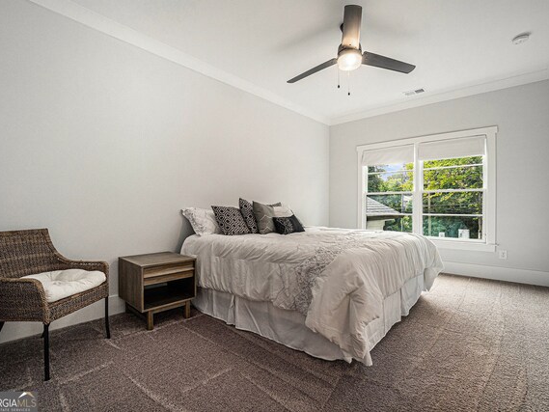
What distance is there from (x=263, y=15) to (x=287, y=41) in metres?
0.47

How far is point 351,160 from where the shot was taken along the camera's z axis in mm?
5552

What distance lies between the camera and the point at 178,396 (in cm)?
162

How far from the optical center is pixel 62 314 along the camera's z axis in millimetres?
1927

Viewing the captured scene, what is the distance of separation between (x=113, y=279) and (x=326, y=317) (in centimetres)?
220

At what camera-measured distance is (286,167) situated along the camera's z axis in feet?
15.7

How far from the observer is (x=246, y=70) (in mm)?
3766

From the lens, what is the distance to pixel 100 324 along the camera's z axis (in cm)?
262

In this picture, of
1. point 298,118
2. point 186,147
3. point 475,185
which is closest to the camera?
point 186,147

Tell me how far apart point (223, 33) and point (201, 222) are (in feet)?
6.60

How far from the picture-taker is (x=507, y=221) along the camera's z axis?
12.9ft

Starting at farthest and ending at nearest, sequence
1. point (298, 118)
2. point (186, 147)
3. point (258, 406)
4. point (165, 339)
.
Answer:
point (298, 118) → point (186, 147) → point (165, 339) → point (258, 406)

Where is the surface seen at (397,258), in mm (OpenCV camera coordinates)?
(1050, 444, 2386)

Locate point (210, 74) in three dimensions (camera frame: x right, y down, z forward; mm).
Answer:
(-806, -1677, 3659)

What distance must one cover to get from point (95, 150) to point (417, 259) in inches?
130

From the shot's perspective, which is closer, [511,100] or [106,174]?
[106,174]

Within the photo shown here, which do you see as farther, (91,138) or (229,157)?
(229,157)

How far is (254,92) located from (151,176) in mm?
2017

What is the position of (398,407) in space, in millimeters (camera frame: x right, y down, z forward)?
(660, 1073, 1488)

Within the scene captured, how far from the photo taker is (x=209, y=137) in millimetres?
3674

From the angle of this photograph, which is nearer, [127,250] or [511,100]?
[127,250]

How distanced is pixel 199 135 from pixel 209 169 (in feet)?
1.42

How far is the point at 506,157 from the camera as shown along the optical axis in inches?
155
